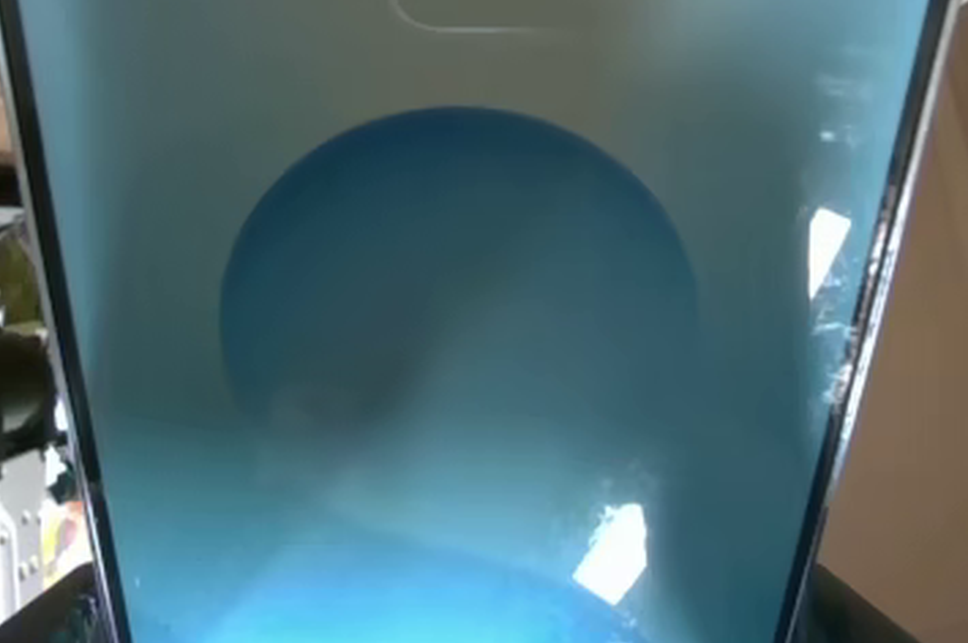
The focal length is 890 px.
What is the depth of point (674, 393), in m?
0.077
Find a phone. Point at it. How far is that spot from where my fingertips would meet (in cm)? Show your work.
Where the fingertips would meet: at (450, 608), depth ≈ 9.5 cm
Phone: at (467, 66), depth ≈ 6.5 cm
Ahead = object depth - fingertip depth = 6.5 - 9.5 = -3.0 cm
Right of the fingertips ≈ 0.2 cm
Down from the fingertips ≈ -5.1 cm
Distance = sqrt(ahead^2 + right^2 + down^2) = sqrt((-3.0)^2 + 0.2^2 + (-5.1)^2) = 5.9 cm
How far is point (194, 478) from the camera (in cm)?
8.0
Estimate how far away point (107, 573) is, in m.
0.084
